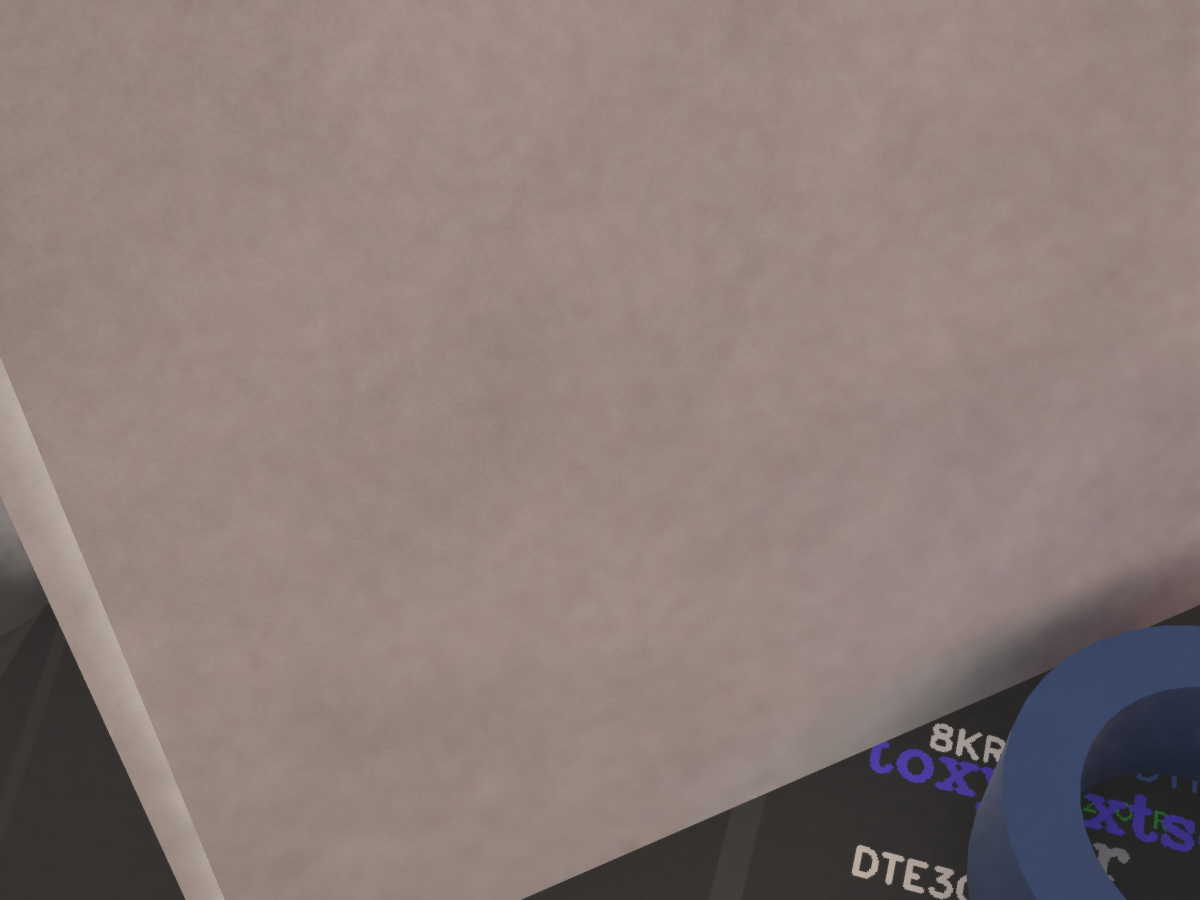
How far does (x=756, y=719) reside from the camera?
41.6 centimetres

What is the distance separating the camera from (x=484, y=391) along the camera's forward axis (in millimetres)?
273

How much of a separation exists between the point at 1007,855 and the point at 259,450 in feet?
0.76

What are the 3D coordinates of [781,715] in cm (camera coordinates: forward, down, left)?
(42.1, 7.0, -4.8)

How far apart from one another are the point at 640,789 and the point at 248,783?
0.397 ft

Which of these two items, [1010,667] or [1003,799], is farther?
[1010,667]

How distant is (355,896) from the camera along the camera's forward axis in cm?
38.9

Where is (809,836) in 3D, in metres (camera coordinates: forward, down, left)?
(0.447, 0.108, -0.058)

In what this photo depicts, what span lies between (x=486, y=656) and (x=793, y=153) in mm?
130

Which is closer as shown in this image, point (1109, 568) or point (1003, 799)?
point (1003, 799)

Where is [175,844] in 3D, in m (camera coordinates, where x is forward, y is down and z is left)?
(0.342, 0.084, 0.091)

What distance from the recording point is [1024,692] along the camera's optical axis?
1.564 feet

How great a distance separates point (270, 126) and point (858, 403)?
15.3 cm

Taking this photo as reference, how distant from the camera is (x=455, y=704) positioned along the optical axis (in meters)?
0.34

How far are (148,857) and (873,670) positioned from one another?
0.672 ft

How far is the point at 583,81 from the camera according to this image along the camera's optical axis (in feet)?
0.76

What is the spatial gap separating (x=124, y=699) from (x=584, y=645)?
0.328 feet

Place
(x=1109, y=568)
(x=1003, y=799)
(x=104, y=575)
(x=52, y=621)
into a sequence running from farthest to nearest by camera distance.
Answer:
(x=52, y=621), (x=1109, y=568), (x=1003, y=799), (x=104, y=575)

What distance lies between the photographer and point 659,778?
41.6cm

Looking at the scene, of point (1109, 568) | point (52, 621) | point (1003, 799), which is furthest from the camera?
point (52, 621)

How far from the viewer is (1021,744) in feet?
1.35

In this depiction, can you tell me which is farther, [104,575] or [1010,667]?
[1010,667]

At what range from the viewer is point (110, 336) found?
228 millimetres
